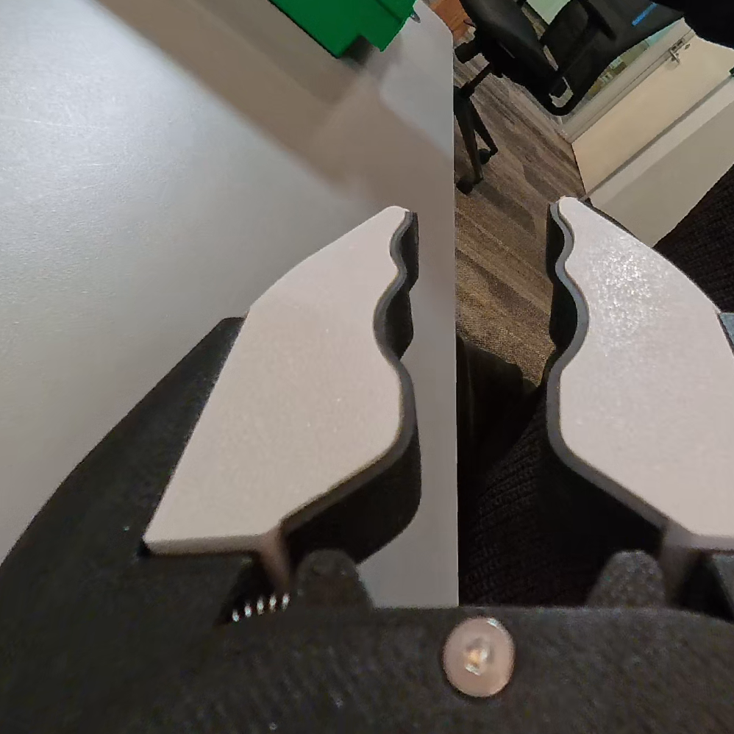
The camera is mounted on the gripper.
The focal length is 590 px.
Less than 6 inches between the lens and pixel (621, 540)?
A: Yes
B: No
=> A
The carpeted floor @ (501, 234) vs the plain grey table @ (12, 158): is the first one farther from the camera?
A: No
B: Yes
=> B
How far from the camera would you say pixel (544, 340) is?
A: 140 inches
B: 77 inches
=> B
